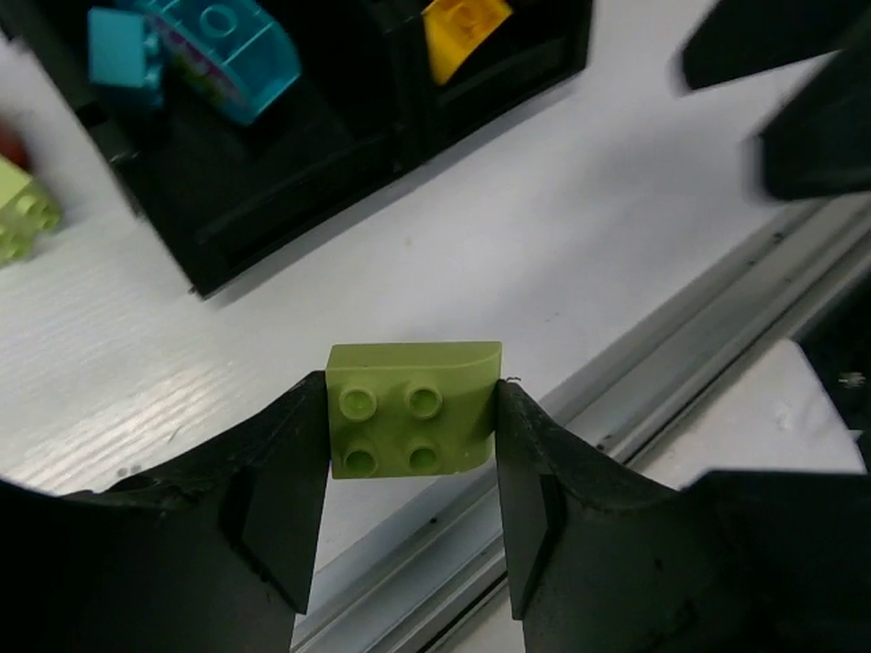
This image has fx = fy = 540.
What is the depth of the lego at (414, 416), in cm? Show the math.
Physical span ~ 3.4 cm
Opposite edges: (413, 344), (415, 475)
Span in pixels = sqrt((415 - 413)**2 + (475 - 344)**2) = 131 px
Distance = focal length * physical span / span in pixels = 540 * 3.4 / 131 = 14.0 cm
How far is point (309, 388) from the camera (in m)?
0.130
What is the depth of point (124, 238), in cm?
23.3
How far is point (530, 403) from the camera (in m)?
0.122
